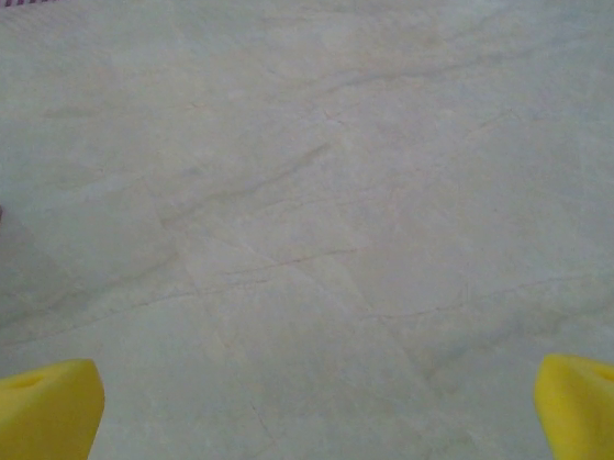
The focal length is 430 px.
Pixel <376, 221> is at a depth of 20 cm.
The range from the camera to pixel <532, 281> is 17 cm.
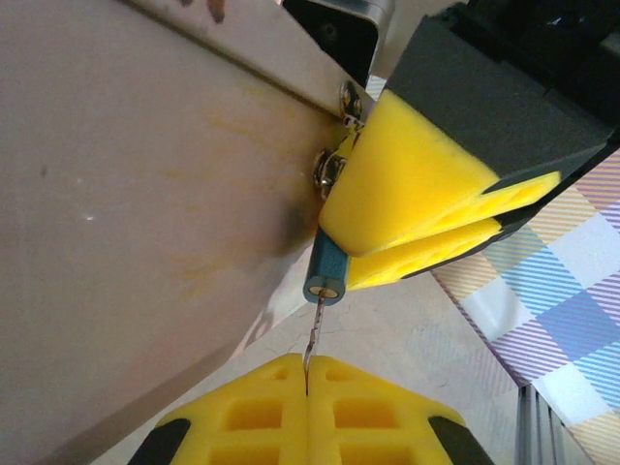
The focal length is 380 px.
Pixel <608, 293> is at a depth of 59 cm.
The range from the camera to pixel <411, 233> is 9 cm.
